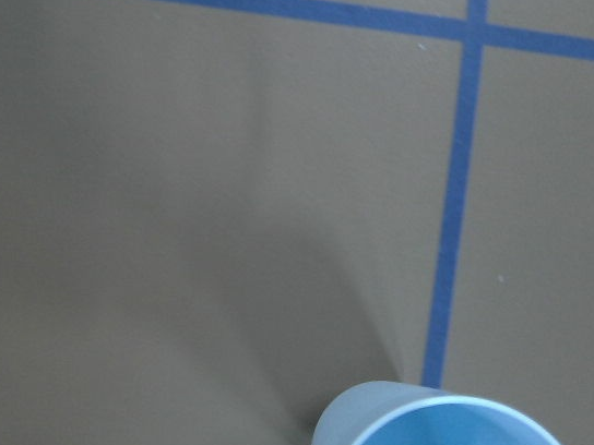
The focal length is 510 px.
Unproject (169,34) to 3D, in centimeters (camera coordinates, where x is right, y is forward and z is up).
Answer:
(-5.4, 21.6, 8.0)

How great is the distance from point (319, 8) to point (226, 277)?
0.410 feet

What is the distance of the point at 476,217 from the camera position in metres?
0.239

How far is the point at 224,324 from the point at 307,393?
50 millimetres

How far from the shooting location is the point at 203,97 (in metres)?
0.219

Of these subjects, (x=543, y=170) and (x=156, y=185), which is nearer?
(x=156, y=185)

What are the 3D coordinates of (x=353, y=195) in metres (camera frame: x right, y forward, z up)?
(0.025, 0.230, 0.012)

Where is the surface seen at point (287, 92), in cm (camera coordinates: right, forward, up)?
(-0.4, 22.4, 5.7)

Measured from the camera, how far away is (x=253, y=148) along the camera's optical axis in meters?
0.222

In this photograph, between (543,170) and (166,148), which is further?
(543,170)

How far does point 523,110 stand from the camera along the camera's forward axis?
0.788 feet

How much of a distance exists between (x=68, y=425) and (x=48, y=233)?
0.084 meters

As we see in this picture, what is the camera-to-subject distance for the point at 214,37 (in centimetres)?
21.9

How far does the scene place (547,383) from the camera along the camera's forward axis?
0.246 metres

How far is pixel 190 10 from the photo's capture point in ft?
0.712

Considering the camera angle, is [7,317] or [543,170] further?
[543,170]

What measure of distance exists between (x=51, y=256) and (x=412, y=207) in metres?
0.160

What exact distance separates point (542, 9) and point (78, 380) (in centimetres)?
26.8

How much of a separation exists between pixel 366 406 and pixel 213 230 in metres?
0.096

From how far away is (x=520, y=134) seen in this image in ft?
0.788

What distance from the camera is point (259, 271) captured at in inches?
8.84
